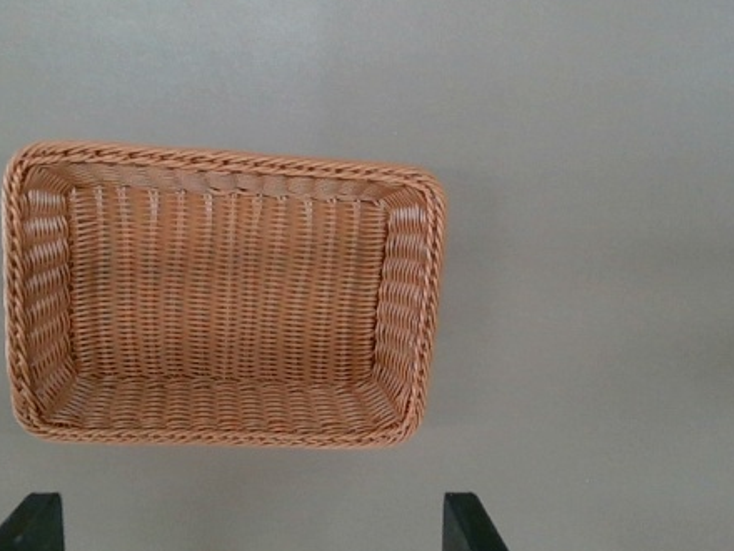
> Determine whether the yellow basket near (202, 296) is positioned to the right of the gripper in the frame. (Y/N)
N
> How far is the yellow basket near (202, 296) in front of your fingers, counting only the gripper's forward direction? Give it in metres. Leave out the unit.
0.408
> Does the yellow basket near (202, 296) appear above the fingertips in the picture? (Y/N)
Y
